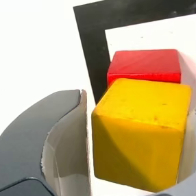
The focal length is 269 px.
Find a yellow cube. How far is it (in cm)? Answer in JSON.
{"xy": [137, 134], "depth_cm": 11.0}
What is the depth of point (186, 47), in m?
0.17
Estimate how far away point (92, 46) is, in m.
0.18
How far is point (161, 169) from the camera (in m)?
0.11
